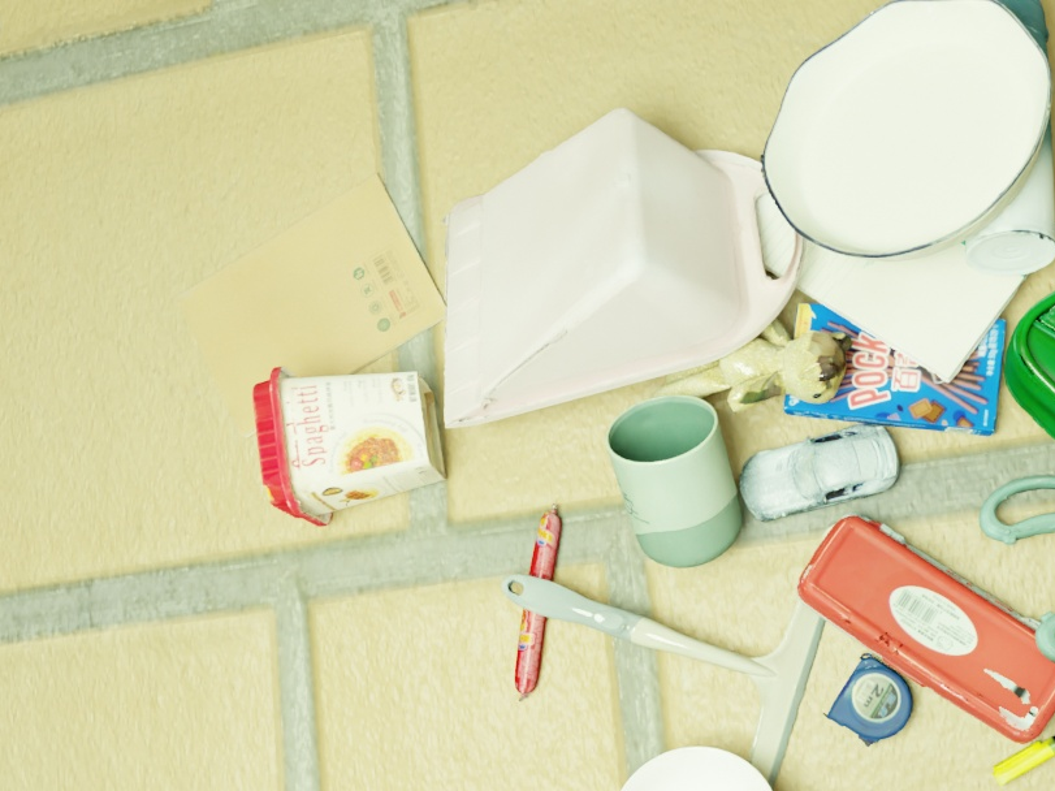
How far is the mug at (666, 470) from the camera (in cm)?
88.1
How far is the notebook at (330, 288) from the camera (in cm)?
101.2
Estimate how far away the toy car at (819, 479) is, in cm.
89.5
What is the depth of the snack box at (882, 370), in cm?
89.9
